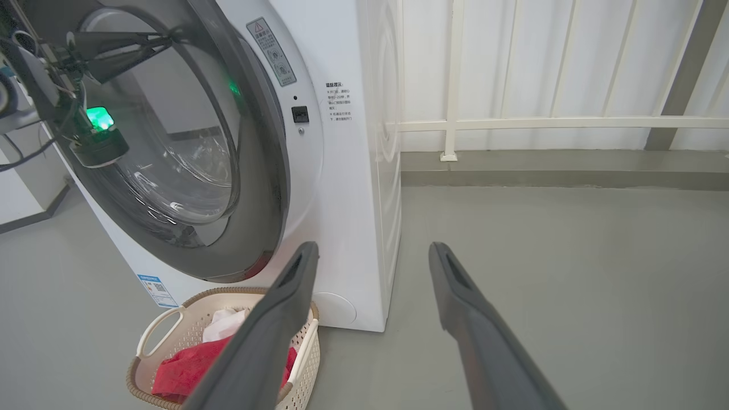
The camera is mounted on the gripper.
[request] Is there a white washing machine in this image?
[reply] yes
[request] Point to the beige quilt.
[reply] I can't find the beige quilt in this picture.
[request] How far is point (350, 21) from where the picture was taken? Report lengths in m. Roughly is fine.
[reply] 0.30 m.
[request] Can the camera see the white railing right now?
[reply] yes
